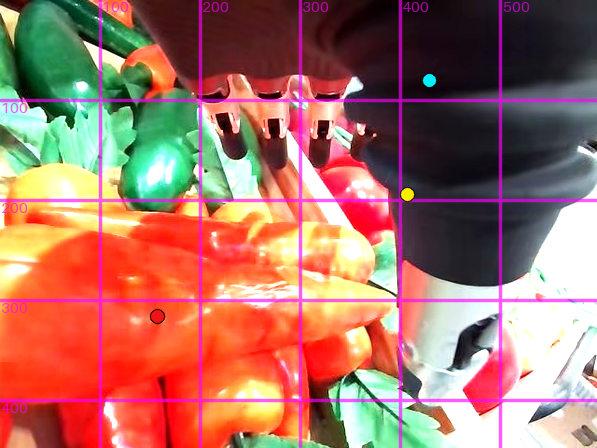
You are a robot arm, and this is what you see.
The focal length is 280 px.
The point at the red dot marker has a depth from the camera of 8 cm.
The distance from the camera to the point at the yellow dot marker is 6 cm.
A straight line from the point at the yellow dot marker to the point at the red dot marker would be 7 cm long.
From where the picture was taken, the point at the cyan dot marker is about 5 cm away.
